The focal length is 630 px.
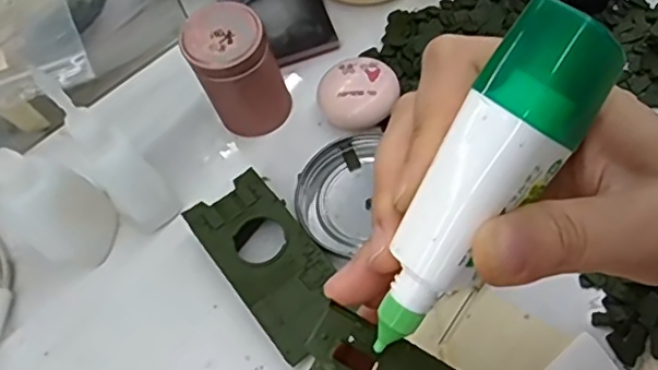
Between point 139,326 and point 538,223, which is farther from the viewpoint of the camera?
point 139,326

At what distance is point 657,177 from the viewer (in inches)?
6.60

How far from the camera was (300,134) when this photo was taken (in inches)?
15.76

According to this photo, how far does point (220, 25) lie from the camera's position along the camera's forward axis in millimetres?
358

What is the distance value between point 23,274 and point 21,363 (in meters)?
0.051

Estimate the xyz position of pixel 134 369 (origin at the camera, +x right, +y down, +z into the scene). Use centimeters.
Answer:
(-9.5, 9.3, 34.2)

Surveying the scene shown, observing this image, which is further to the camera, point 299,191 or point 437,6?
point 437,6

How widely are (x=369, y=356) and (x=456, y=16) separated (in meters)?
0.293

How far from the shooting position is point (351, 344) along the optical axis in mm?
176

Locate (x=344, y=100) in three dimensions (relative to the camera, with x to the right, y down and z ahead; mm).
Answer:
(11, -50, 378)

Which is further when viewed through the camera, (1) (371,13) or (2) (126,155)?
(1) (371,13)

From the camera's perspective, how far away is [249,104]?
38.1 centimetres

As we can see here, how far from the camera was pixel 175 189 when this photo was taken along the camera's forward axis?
1.289 ft

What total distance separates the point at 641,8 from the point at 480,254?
13.05 inches

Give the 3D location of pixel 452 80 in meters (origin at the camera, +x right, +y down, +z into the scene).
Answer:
(0.033, -0.028, 0.163)

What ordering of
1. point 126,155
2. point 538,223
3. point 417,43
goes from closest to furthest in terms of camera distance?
point 538,223 → point 126,155 → point 417,43

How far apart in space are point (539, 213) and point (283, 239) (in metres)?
0.205

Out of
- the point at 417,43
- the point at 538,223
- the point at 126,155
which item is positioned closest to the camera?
the point at 538,223

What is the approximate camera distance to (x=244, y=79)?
1.191ft

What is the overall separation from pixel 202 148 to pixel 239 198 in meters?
0.062

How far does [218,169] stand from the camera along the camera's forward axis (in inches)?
15.79

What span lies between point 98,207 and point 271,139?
0.103 metres

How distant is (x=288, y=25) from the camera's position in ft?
1.435
